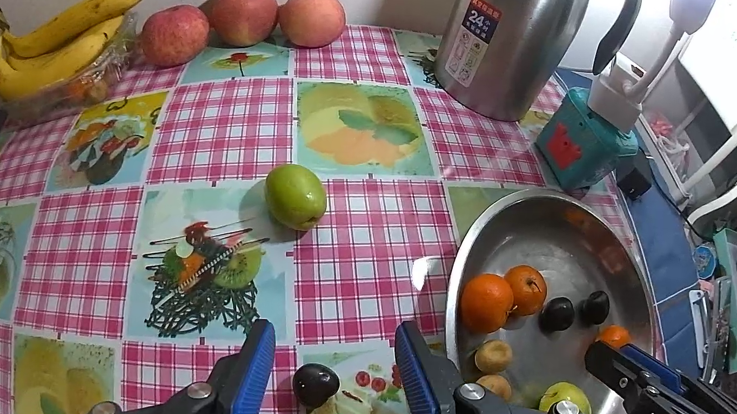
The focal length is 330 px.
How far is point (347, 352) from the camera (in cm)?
20.3
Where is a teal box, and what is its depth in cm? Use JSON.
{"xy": [582, 148], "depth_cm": 23.6}
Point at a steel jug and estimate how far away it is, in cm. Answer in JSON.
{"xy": [522, 0], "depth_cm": 19.3}
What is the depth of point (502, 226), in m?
0.230
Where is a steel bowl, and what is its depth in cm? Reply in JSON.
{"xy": [543, 229], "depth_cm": 24.5}
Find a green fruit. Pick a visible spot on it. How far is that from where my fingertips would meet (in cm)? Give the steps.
Where the fingertips would meet: pixel (330, 326), depth: about 13.1 cm
Green fruit: pixel (294, 190), depth: about 20.9 cm
Forward = object depth - fingertip depth = 20.9 - 13.1 = 7.8 cm
Right of the fingertips: about -2.4 cm
Down from the fingertips: about -6.7 cm
Distance = sqrt(forward^2 + right^2 + down^2) = sqrt(7.8^2 + (-2.4)^2 + (-6.7)^2) = 10.6 cm
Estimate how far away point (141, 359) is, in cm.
18.6
